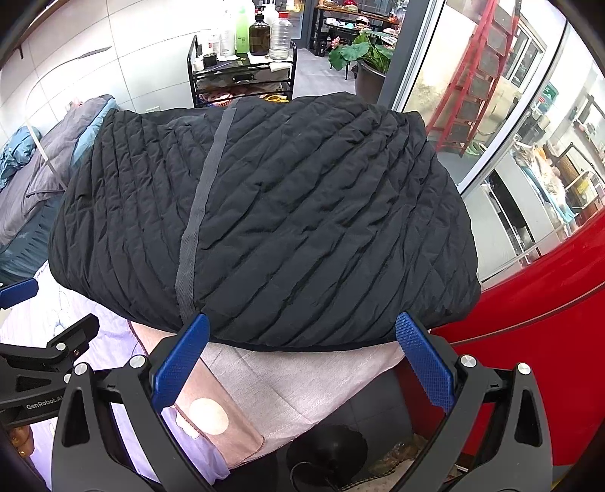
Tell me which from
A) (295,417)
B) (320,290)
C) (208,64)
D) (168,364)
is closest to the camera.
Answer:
(168,364)

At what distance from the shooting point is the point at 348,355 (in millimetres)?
357

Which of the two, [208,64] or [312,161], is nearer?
[312,161]

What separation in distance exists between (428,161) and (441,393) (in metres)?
0.250

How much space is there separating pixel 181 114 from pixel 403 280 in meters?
0.355

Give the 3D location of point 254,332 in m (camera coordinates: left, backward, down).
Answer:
(0.038, -0.183, 0.071)

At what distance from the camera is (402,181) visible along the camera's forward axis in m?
0.222

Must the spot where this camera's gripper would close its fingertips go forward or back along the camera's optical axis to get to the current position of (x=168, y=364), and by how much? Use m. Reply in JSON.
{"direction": "back", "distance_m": 0.063}

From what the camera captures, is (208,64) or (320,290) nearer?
(320,290)

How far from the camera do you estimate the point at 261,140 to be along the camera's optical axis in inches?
8.23

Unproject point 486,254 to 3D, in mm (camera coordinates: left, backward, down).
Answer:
(-1114, -1063, 44)

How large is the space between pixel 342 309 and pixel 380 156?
15.2 centimetres

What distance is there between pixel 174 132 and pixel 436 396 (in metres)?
0.346

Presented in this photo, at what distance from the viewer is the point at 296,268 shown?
18.2 centimetres

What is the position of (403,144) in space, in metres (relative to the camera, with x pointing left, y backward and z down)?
(-0.117, -0.227, -0.116)

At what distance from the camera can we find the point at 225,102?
0.657 metres

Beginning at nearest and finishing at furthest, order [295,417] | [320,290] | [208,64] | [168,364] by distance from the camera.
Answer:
[168,364] < [320,290] < [295,417] < [208,64]

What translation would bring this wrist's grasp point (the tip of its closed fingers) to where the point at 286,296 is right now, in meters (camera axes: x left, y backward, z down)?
(0.012, -0.049, 0.002)

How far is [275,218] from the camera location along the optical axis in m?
0.190

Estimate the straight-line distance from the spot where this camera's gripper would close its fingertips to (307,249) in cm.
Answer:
6.7

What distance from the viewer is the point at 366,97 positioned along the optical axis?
1.832 meters

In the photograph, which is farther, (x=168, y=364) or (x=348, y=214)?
(x=348, y=214)

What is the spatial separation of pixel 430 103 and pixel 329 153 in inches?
73.11

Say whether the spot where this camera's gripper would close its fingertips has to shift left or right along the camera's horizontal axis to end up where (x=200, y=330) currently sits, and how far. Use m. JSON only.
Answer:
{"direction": "left", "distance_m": 0.049}

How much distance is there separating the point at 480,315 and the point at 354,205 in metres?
0.568

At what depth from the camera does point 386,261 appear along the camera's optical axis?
0.192 metres

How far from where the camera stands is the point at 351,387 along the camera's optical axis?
0.342 m
